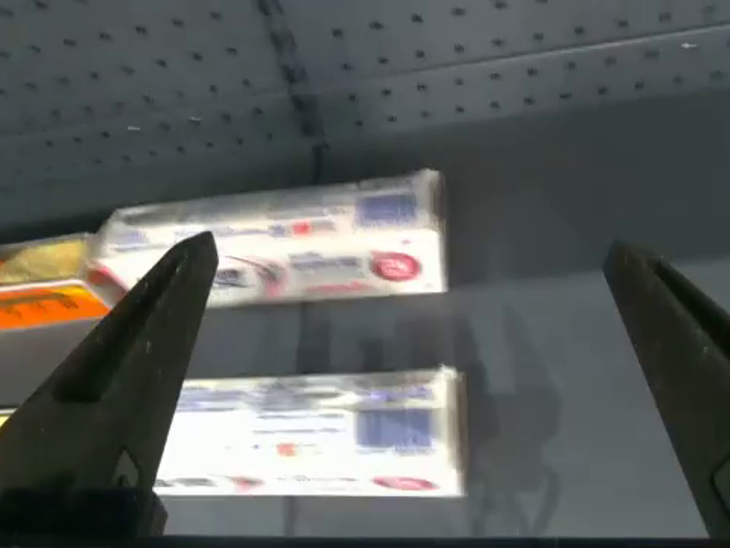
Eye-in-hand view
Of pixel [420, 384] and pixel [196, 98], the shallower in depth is pixel [420, 384].
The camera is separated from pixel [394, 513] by 9.3 inches.
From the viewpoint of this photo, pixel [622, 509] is 8.7 inches away.
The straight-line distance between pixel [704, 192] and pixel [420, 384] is 9.2 inches.
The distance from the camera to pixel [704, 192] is 12.0 inches.
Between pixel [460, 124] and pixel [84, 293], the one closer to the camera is pixel [84, 293].
